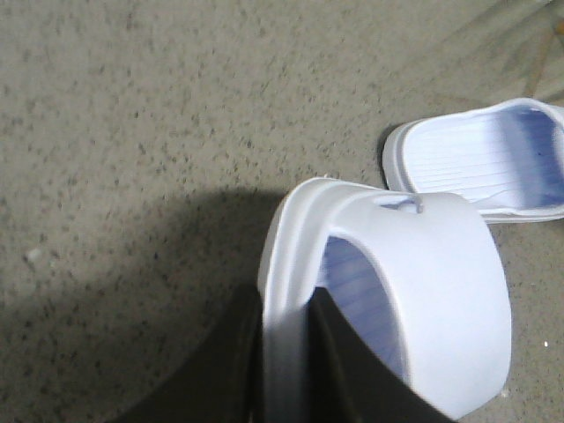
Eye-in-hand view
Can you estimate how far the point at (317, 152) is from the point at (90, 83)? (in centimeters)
13.7 centimeters.
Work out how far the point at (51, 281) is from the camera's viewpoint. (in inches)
6.2 inches.
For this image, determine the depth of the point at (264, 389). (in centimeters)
9.1 centimeters.
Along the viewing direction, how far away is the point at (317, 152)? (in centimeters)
27.6 centimeters.
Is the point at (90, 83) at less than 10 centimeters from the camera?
No.
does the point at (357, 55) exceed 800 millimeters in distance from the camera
No.
